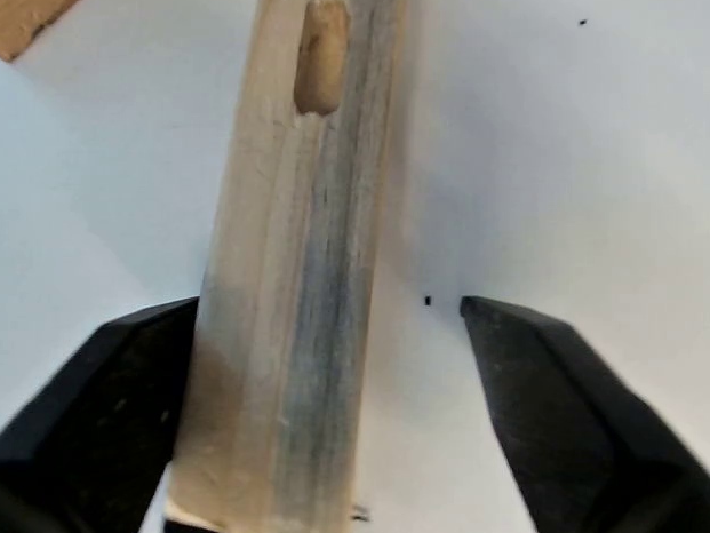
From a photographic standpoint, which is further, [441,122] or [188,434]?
[441,122]

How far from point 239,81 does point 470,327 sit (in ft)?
0.351

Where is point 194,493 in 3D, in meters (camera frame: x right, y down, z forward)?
(-0.033, 0.047, 0.069)

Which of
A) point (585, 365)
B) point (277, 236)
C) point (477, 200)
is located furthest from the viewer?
point (477, 200)

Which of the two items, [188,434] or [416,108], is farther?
[416,108]

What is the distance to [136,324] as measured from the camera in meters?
0.065

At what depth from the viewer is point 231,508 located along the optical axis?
69mm

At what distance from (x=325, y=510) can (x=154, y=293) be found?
0.077 m

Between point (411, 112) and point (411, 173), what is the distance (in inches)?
0.80

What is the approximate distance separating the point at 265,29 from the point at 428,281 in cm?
8.3

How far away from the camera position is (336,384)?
2.91 inches

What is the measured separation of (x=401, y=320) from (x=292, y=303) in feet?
0.116

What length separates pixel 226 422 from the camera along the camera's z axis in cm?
7.2

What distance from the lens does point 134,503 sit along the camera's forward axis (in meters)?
0.060

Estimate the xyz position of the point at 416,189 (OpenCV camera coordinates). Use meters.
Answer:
(0.019, -0.024, 0.109)

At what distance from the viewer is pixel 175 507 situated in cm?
6.8

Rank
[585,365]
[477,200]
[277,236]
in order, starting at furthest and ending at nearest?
[477,200] → [277,236] → [585,365]

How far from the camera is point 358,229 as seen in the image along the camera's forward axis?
0.085 metres

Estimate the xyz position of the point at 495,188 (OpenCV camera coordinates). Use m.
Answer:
(0.043, -0.024, 0.109)

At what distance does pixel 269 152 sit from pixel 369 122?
0.027 metres

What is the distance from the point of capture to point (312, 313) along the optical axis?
0.256ft

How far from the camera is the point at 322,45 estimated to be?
0.311ft

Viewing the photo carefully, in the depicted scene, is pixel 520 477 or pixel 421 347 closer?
pixel 520 477
